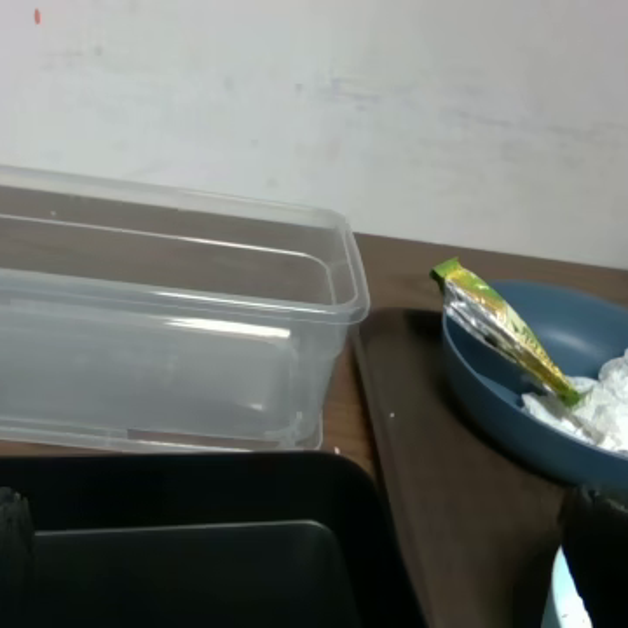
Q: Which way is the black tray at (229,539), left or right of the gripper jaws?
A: I'm going with left.
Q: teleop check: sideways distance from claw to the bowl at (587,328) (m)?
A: That's 0.234 m to the right.
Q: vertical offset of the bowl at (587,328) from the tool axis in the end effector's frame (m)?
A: The gripper should go 0.136 m down.
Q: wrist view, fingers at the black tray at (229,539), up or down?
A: Should be down.
